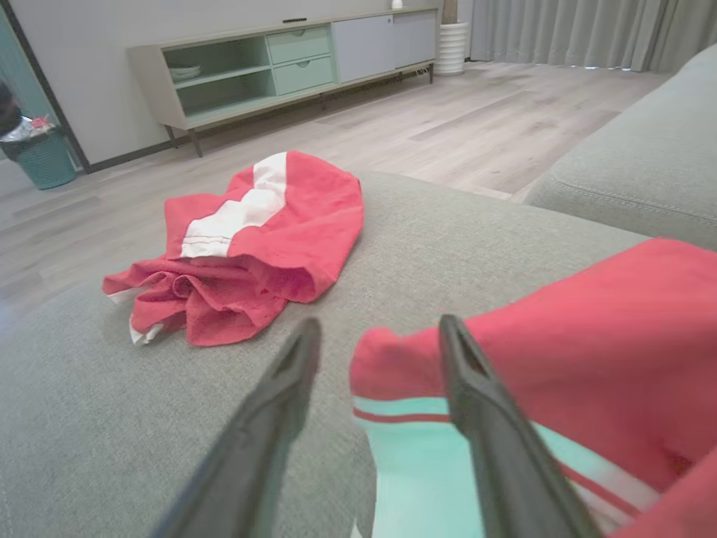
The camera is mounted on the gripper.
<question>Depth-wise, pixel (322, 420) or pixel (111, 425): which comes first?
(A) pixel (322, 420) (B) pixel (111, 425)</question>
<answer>A</answer>
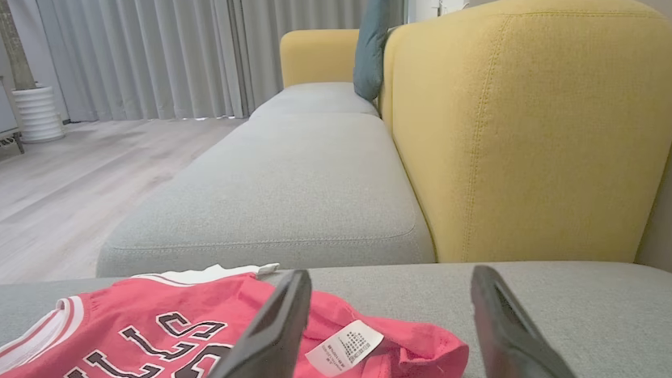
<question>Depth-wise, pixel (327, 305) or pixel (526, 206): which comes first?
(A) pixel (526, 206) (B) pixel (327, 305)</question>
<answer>B</answer>
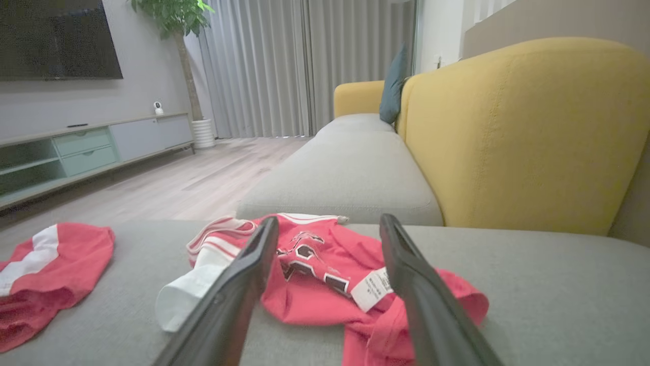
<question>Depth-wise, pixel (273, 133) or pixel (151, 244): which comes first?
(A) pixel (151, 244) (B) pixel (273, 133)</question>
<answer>A</answer>
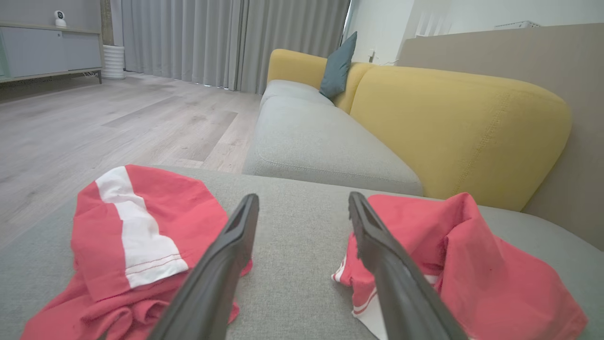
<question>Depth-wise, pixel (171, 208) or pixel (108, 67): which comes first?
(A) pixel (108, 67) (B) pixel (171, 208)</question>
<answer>B</answer>
